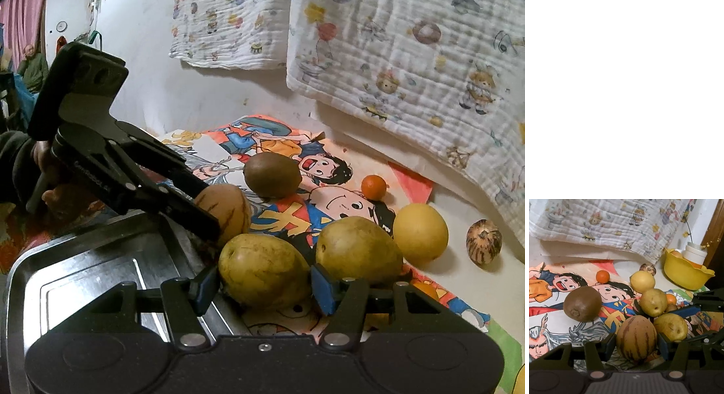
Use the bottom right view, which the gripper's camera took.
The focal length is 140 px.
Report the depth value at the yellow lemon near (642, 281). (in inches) 12.2 in
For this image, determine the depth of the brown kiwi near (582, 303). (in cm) 17.7 cm
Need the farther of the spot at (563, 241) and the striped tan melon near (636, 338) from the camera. the spot at (563, 241)
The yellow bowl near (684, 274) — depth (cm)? 41.0 cm
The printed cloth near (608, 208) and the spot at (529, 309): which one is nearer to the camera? the spot at (529, 309)
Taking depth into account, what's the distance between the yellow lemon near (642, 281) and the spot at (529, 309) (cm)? 24.3 cm
